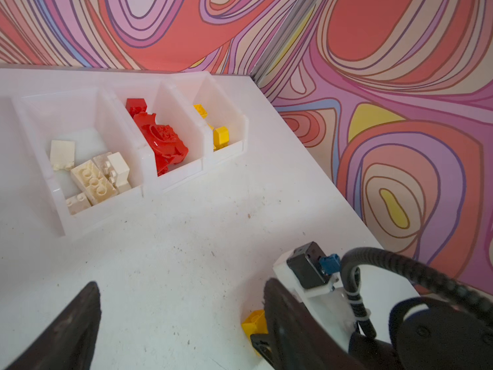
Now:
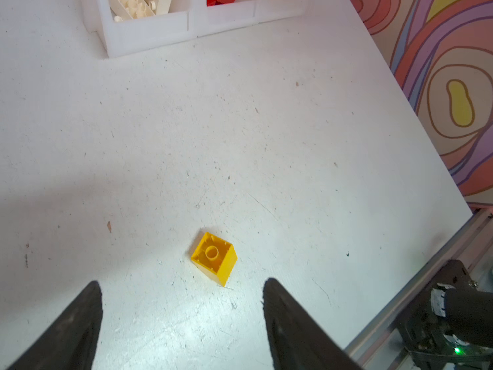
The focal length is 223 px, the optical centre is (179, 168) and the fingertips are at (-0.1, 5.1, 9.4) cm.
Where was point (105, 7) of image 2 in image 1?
[62, 207]
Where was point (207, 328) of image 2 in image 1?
out of view
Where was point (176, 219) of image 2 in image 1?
out of view
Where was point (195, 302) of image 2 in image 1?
out of view
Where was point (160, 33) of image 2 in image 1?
[116, 209]
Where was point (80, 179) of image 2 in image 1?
out of view
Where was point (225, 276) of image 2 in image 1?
out of view
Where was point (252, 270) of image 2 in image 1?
out of view
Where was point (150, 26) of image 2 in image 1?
[106, 206]
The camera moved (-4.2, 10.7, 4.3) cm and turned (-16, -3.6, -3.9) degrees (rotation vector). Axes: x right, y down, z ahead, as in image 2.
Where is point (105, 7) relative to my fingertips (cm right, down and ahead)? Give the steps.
Match in image 1: (62, 207)
Lens distortion: small, but non-square pixels can throw off triangulation
Depth by eye ≈ 21.1 cm
Right of the camera ≈ -7.1 cm
Down from the camera ≈ -14.3 cm
From the fingertips = (right, down, depth) − fingertips = (-7.1, -14.3, 21.1) − (-0.1, 5.1, 9.4) = (-7.0, -19.4, 11.7) cm
Between the fingers? no
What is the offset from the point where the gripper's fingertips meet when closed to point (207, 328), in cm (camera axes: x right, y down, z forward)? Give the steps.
Match in image 1: out of view, so can't triangulate
Depth by eye ≈ 21.7 cm
Right of the camera ≈ 2.8 cm
Down from the camera ≈ 14.6 cm
From the fingertips = (right, down, depth) − fingertips = (2.8, 14.6, 21.7) − (-0.1, 5.1, 9.4) = (2.9, 9.5, 12.3) cm
Between the fingers? no
